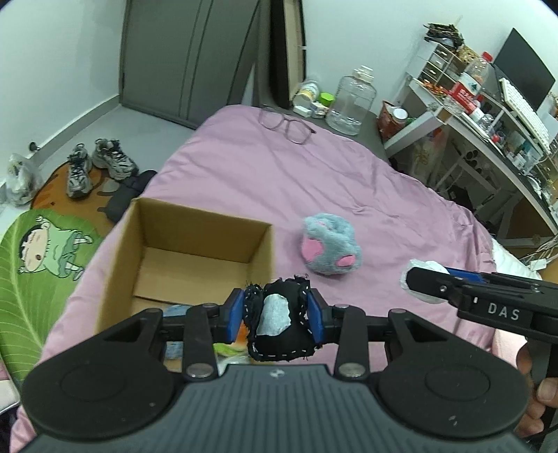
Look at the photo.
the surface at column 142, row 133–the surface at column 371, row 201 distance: 117.4 cm
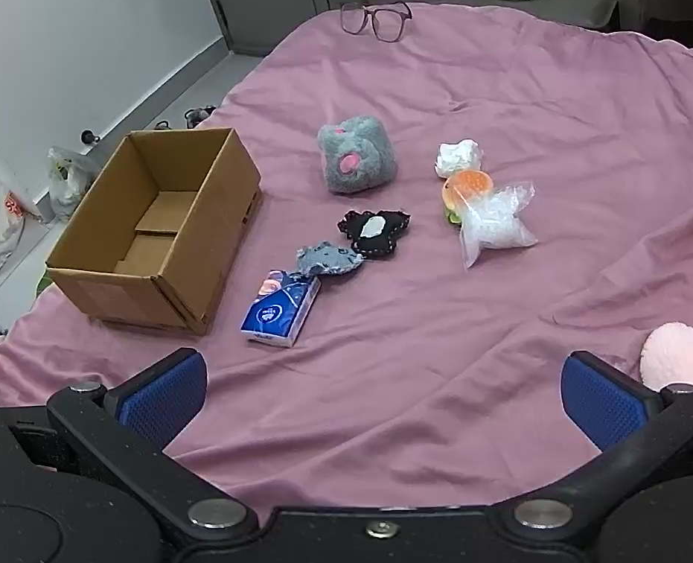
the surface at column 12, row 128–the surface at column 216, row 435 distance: 135.9 cm
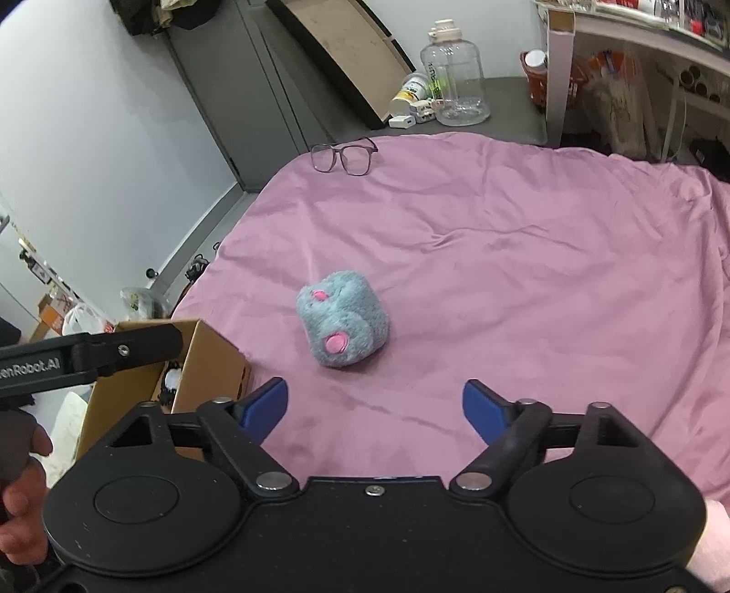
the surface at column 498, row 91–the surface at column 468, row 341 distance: 72.5 cm
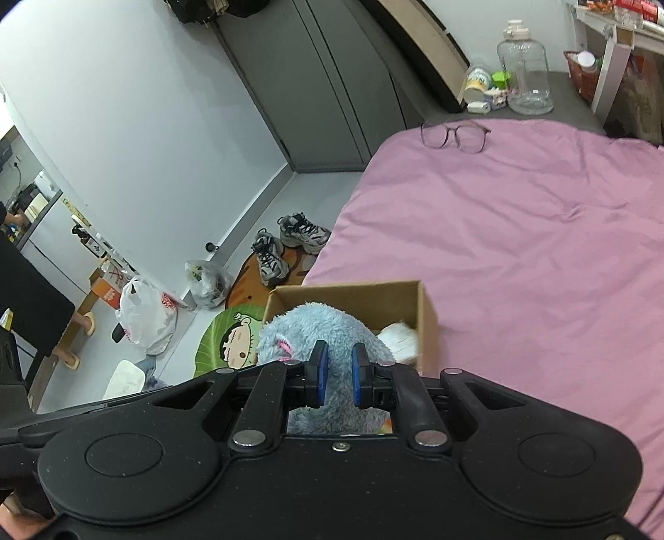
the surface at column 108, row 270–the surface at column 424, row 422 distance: 179.1 cm
